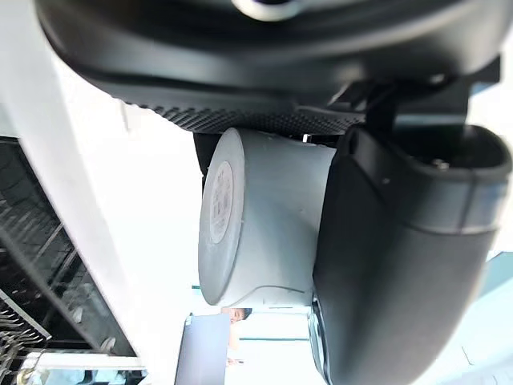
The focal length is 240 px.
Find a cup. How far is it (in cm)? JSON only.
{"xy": [264, 224], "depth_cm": 7.2}
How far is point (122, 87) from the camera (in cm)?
5.4
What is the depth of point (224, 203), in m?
0.084
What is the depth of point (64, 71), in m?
0.155
